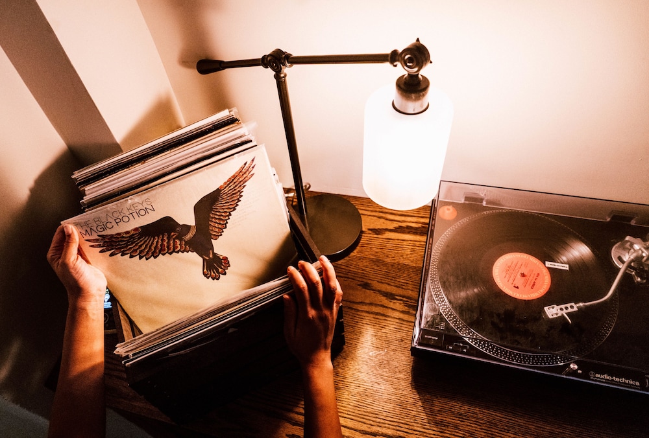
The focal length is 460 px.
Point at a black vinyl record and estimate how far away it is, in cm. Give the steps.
Pixel: (520, 286)
Edges: (435, 246), (610, 329)
Apparent size = √((610 - 435)² + (329 - 246)²) = 194 px
True size ≈ 32.3 cm
Depth = focal length · true size / apparent size = 460 · 32.3 / 194 = 76.6 cm
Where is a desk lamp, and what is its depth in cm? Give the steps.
Pixel: (385, 140)
Edges: (278, 49), (414, 207)
Apparent size = √((414 - 278)² + (207 - 49)²) = 208 px
True size ≈ 31.1 cm
Depth = focal length · true size / apparent size = 460 · 31.1 / 208 = 68.8 cm
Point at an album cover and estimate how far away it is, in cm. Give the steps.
Pixel: (191, 240)
Edges: (104, 271), (285, 203)
Apparent size = √((285 - 104)² + (271 - 203)²) = 193 px
True size ≈ 30.6 cm
Depth = focal length · true size / apparent size = 460 · 30.6 / 193 = 72.9 cm
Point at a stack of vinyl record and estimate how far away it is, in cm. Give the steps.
Pixel: (163, 159)
Edges: (81, 192), (252, 124)
Apparent size = √((252 - 81)² + (192 - 124)²) = 184 px
True size ≈ 27.2 cm
Depth = focal length · true size / apparent size = 460 · 27.2 / 184 = 68.0 cm
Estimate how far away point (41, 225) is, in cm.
76.7
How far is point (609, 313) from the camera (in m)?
0.723
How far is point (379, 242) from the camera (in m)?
0.961
